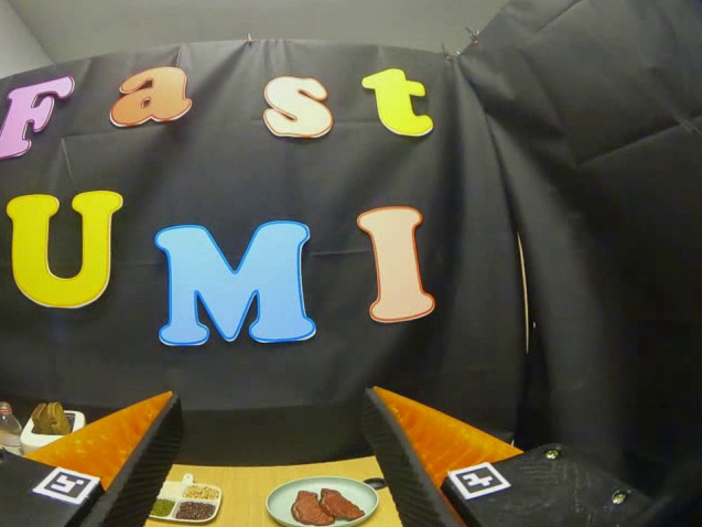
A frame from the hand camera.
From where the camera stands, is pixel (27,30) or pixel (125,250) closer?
pixel (125,250)
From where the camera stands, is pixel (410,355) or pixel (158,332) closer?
pixel (158,332)
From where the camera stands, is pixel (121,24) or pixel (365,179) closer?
pixel (365,179)
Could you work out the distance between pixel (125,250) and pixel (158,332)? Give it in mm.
234
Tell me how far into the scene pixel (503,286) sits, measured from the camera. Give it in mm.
873
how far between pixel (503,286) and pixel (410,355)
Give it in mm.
312
